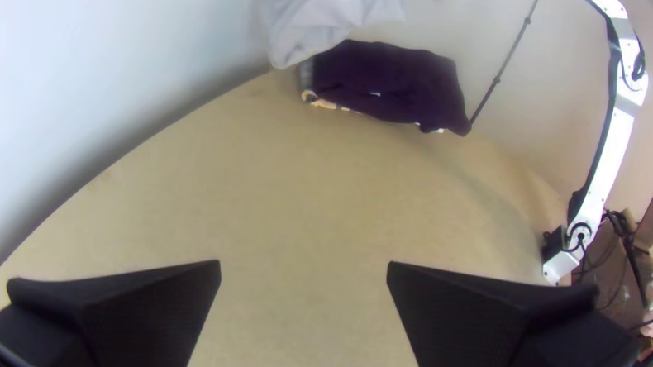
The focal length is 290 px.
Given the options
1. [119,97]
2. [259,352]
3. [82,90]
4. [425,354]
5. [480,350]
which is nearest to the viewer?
[480,350]

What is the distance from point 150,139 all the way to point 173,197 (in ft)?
0.412

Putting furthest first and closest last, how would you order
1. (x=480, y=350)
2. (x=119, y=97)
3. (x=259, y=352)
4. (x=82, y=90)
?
(x=119, y=97) > (x=82, y=90) > (x=259, y=352) > (x=480, y=350)

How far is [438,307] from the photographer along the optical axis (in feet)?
0.241

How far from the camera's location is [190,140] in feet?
1.262

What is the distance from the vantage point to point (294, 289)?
28.1 centimetres

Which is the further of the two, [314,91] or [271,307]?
[314,91]

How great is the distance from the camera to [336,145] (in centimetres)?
44.7

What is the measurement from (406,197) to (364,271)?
0.476ft

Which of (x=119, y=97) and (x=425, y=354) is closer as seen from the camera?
(x=425, y=354)

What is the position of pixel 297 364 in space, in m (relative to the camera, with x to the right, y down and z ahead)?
(-0.025, 0.170, 0.230)

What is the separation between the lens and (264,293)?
27.0 cm

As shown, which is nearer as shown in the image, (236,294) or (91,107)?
(236,294)

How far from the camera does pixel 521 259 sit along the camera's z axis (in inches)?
15.15

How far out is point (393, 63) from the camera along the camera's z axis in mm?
500

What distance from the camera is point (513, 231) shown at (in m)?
0.424

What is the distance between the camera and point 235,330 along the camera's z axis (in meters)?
0.237

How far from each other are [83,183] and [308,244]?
0.500 metres

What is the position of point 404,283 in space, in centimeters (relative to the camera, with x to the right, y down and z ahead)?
(2.8, 3.5, 9.4)

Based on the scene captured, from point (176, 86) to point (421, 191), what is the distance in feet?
1.839

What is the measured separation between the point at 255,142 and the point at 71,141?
370 mm

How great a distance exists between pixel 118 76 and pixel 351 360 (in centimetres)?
58.9

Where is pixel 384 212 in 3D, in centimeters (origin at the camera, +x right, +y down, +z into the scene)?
(7.9, 3.8, 37.9)
